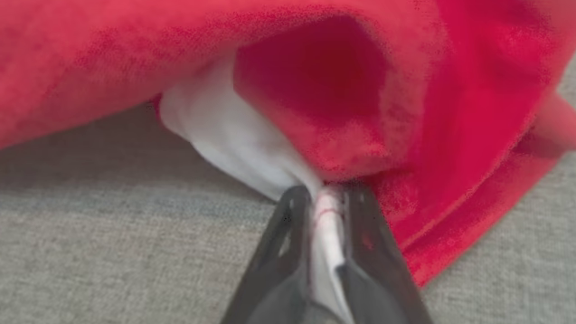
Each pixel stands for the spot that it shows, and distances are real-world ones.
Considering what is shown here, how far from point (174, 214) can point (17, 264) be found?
0.135ft

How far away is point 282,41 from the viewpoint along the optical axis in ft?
0.269

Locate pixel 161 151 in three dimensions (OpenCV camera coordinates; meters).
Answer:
(-0.035, -0.003, 0.125)

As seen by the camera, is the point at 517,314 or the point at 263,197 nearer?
the point at 517,314

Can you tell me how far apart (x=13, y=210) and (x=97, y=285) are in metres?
0.038

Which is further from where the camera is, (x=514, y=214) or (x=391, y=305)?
(x=514, y=214)

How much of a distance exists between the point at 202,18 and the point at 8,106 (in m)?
0.048

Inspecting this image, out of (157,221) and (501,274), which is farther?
(157,221)

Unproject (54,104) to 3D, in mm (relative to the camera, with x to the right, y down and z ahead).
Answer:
(-45, -11, 90)

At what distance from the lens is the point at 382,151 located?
8.2cm

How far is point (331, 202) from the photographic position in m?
0.091

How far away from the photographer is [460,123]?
83 mm

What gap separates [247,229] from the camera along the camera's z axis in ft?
0.351

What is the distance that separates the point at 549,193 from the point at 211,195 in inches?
3.16

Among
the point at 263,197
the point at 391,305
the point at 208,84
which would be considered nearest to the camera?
the point at 391,305

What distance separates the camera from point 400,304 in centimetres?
6.7

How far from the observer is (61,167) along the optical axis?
0.423ft

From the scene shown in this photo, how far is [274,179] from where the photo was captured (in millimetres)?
98

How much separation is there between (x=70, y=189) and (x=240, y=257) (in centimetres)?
5.4

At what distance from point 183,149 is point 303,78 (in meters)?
0.053

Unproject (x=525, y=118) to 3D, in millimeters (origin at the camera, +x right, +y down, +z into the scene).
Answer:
(43, -8, 77)

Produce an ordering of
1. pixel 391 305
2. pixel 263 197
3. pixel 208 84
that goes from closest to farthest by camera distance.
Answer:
1. pixel 391 305
2. pixel 208 84
3. pixel 263 197

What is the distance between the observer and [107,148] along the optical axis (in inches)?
5.10
